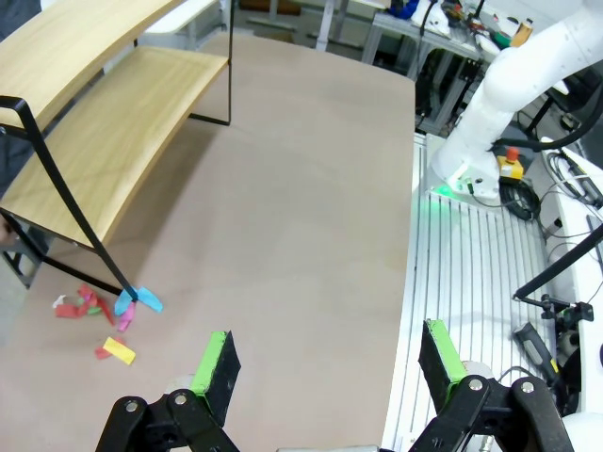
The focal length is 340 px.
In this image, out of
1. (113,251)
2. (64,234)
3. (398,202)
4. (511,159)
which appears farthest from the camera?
(511,159)

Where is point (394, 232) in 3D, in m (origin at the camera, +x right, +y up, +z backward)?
(0.155, 0.014, -0.602)

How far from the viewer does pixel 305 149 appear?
0.673m

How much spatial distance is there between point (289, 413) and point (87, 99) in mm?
573

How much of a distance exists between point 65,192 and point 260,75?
0.668 metres

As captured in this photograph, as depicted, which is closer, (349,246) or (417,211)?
(349,246)

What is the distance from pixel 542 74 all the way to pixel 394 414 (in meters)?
0.734

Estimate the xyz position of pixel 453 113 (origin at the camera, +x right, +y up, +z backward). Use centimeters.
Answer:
(106.8, 93.2, -224.5)

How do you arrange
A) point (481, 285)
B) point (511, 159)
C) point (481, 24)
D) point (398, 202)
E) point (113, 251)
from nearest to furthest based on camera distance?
point (113, 251)
point (398, 202)
point (481, 285)
point (511, 159)
point (481, 24)

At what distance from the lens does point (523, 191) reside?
92.3 centimetres

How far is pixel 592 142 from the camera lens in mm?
2290

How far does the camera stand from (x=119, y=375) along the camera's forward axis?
15.82 inches

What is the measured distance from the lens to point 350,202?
0.619 metres

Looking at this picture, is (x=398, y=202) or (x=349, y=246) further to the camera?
(x=398, y=202)

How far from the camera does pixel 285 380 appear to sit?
44.3 centimetres

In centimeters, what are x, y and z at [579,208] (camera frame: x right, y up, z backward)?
(83.2, 9.6, -81.1)

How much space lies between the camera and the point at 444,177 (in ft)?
2.899

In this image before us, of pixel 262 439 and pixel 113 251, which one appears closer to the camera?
pixel 262 439

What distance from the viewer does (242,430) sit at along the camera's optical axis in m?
0.398

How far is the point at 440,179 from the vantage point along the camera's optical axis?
2.930ft

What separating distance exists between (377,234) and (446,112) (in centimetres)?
181.1

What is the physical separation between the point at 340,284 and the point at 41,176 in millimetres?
473

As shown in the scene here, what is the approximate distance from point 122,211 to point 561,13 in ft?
12.840
